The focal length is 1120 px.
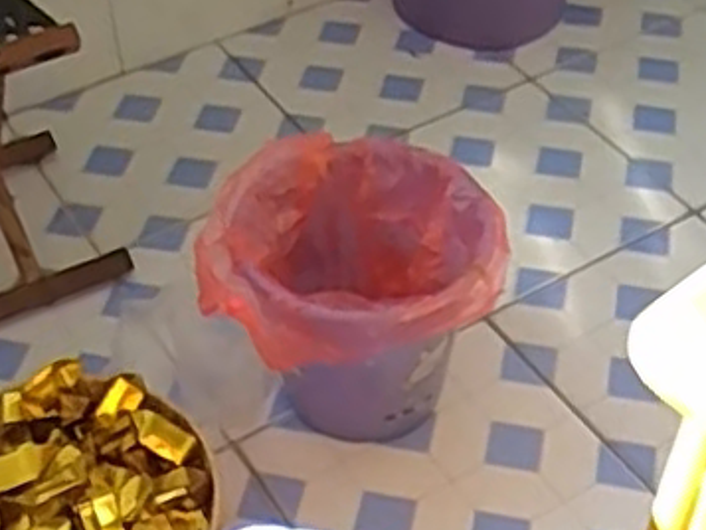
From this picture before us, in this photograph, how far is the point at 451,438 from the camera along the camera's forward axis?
109.0 centimetres

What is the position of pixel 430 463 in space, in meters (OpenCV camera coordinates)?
(0.074, 0.192, 1.068)

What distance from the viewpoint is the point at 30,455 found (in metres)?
0.928

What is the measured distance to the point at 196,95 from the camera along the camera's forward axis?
150.2 cm

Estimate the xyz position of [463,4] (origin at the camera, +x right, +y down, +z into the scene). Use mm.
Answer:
(165, -384, 1712)

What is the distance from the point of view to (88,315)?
3.945 feet

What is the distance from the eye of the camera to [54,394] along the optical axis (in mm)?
1002

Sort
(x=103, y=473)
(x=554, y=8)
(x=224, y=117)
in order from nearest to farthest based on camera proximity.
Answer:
(x=103, y=473), (x=224, y=117), (x=554, y=8)

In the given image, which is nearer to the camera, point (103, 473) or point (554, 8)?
point (103, 473)

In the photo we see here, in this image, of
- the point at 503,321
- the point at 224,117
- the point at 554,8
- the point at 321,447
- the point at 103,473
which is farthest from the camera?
the point at 554,8

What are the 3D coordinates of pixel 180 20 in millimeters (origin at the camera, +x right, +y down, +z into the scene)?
(-231, -325, 1545)

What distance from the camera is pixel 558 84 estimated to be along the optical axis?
1.514 meters

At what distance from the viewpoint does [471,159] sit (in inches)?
55.53

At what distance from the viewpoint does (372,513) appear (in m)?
1.023

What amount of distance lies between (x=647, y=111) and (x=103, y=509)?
90.7 centimetres

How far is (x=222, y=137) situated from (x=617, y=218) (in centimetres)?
50.6

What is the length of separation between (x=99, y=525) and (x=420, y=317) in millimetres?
309

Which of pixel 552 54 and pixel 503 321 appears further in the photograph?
pixel 552 54

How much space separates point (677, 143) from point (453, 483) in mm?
602

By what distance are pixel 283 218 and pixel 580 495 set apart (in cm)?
38.0

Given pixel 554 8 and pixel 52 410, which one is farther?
pixel 554 8

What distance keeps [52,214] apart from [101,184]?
0.078 metres

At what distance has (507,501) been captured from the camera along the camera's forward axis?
40.93 inches
